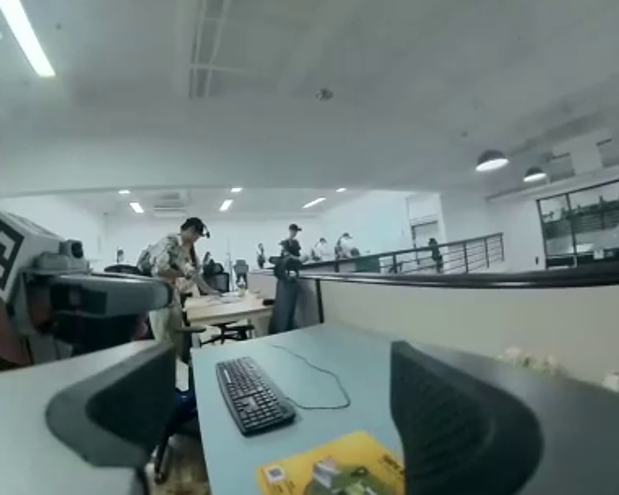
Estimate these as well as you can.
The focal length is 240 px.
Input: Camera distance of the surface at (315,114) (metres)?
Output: 3.41
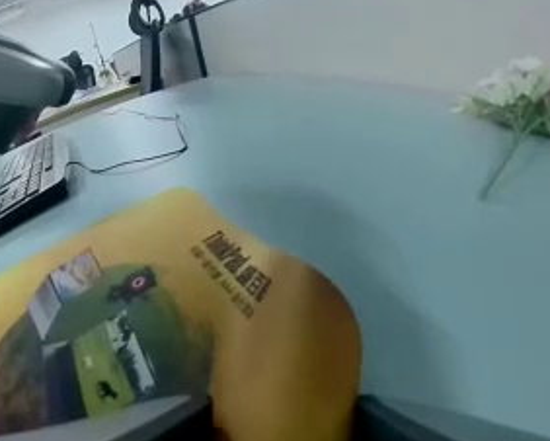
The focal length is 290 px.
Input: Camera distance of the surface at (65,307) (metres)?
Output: 0.16
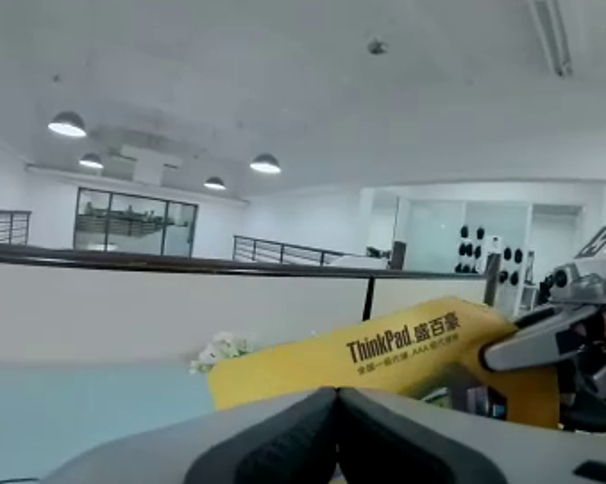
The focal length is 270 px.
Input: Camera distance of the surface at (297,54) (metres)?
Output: 3.22
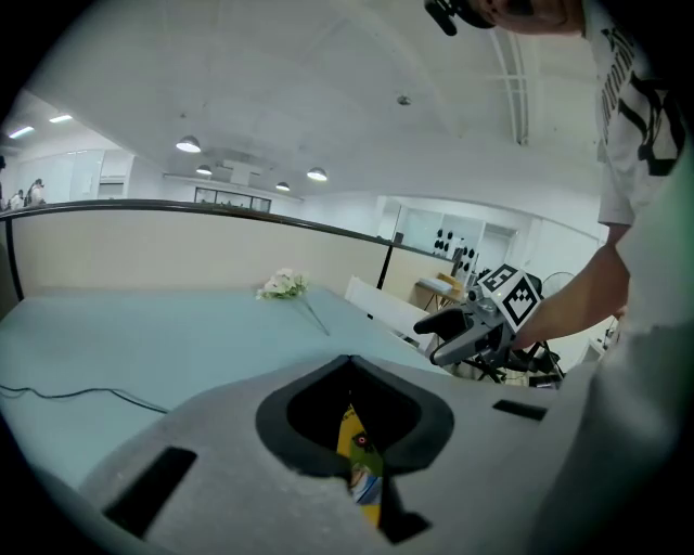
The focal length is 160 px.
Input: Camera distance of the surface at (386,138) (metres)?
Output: 3.15
